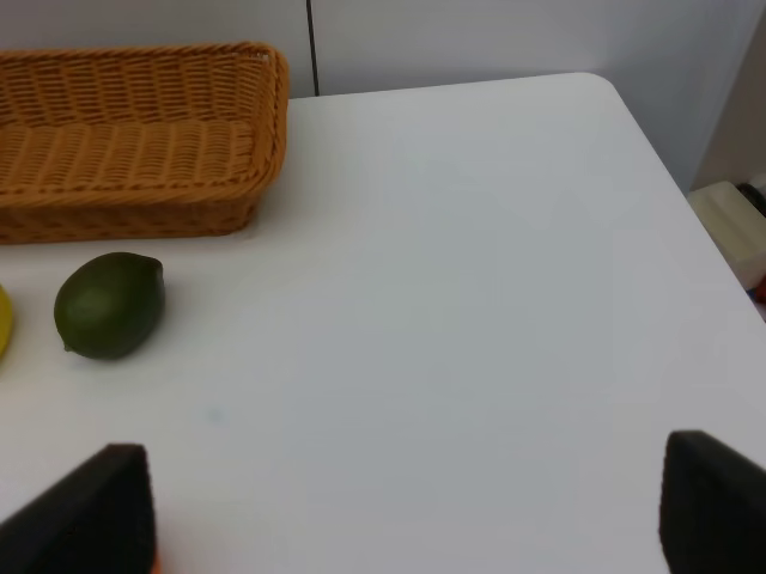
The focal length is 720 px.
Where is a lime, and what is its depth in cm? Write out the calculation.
Location: (110, 305)
Edge pixels: (109, 254), (109, 359)
Size in the image = 359 − 254 = 105 px
Physical size ≈ 6.9 cm
Depth = focal length × physical size / size in the image = 720 × 6.9 / 105 = 47.3 cm
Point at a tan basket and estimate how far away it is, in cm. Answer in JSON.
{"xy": [132, 136], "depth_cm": 63.6}
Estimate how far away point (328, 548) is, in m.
0.381
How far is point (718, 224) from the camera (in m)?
1.070
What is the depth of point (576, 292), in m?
0.501
